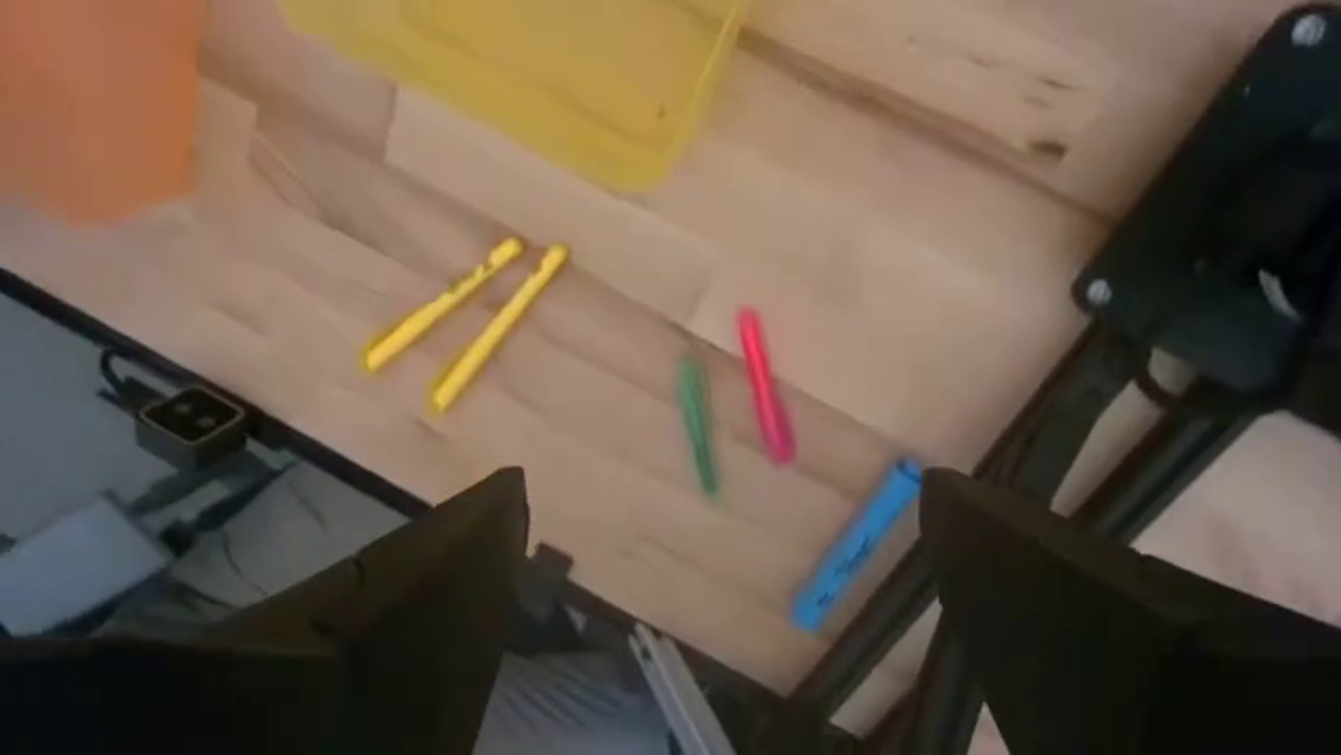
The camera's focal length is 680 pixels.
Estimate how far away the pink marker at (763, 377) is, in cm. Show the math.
True size ≈ 8.8 cm
Edge pixels: (746, 308), (784, 463)
Apparent size = sqrt((784 - 746)^2 + (463 - 308)^2) = 160 px
Distance from the camera = focal length * true size / apparent size = 680 * 8.8 / 160 = 37.4 cm
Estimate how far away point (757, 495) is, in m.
0.388
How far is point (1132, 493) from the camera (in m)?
0.315
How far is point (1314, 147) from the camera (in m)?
0.216
